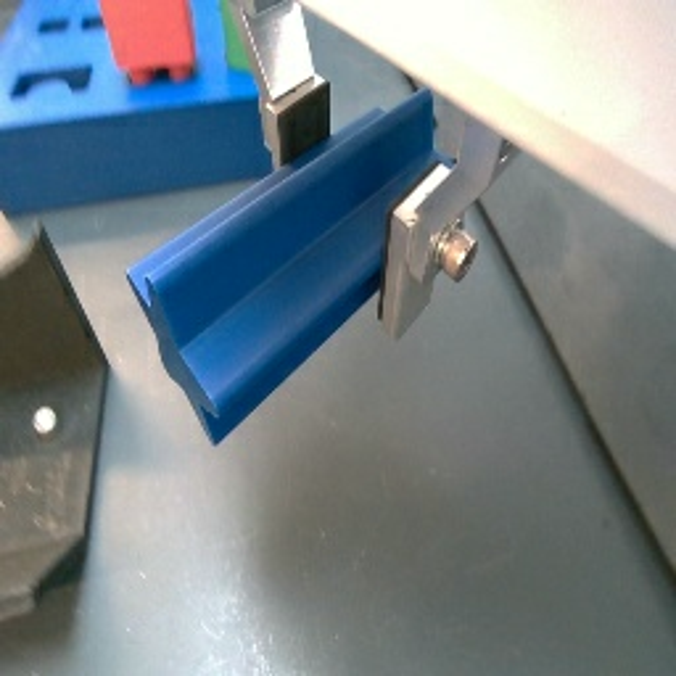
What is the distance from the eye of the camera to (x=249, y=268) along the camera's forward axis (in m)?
0.110

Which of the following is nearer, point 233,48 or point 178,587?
point 178,587

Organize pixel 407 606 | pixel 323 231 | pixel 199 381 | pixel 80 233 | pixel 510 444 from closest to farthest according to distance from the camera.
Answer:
pixel 199 381, pixel 323 231, pixel 407 606, pixel 510 444, pixel 80 233

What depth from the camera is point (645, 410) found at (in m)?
0.194

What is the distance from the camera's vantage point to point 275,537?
0.186 m

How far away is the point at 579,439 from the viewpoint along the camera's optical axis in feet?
0.698

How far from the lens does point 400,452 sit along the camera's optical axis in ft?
0.682

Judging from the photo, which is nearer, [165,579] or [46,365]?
[165,579]

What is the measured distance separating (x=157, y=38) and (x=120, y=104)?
41mm

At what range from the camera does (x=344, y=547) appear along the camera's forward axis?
184 mm

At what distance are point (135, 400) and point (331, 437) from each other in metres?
0.106

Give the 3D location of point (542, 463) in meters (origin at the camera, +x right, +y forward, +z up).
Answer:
(0.107, 0.206, -0.047)

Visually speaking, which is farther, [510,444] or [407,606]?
[510,444]

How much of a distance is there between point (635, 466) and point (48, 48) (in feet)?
1.414

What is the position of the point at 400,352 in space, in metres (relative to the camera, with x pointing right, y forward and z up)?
(0.040, 0.239, -0.006)

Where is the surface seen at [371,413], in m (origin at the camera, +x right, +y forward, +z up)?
(0.022, 0.219, -0.030)

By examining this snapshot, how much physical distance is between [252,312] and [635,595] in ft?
0.619

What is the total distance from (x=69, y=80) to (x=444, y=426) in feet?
1.053

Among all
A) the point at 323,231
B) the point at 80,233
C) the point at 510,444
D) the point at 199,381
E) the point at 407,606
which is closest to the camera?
the point at 199,381

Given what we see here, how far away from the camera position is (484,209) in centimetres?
29.6

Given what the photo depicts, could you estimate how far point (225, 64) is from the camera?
303mm

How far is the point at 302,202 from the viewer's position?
0.116 meters

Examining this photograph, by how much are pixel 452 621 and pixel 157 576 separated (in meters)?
0.127
